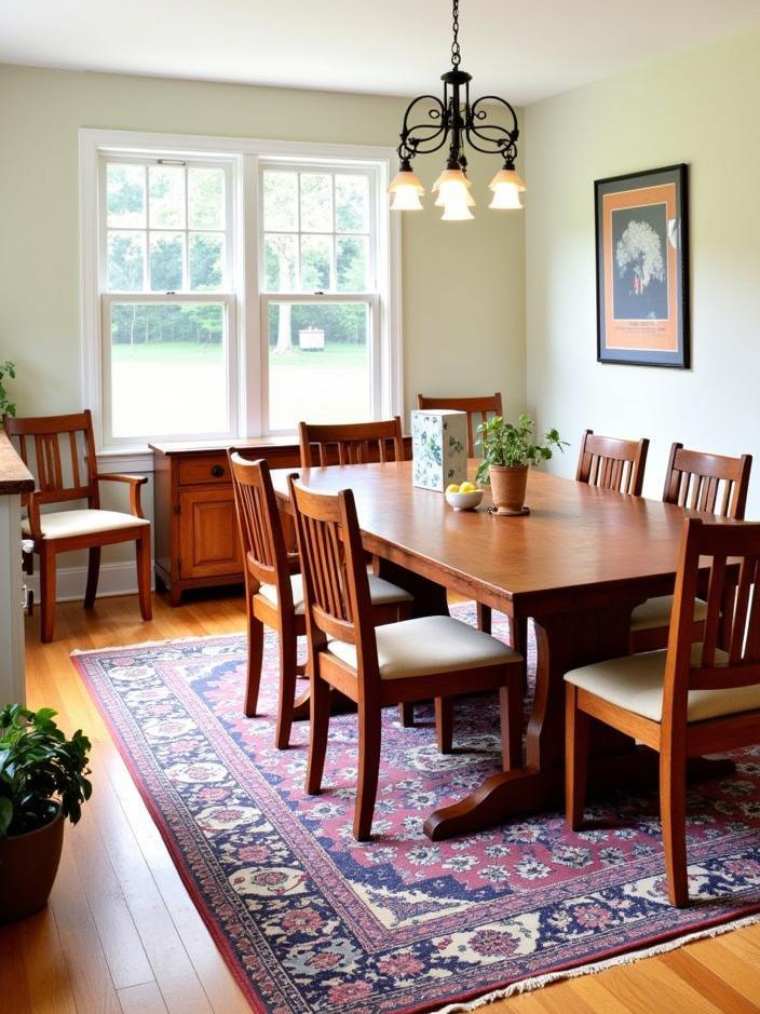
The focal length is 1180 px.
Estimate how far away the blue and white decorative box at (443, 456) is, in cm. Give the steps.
Edges: (442, 410), (442, 493)
Real size ~ 27.9 cm
Apparent size = 493 - 410 = 83 px
Distance from the camera = focal length * real size / apparent size = 1180 * 27.9 / 83 = 396.7 cm
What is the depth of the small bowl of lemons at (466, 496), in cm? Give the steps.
Edges: (444, 493), (484, 493)
Real size ~ 12.3 cm
Apparent size = 484 - 444 = 40 px
Distance from the camera = focal length * real size / apparent size = 1180 * 12.3 / 40 = 362.9 cm
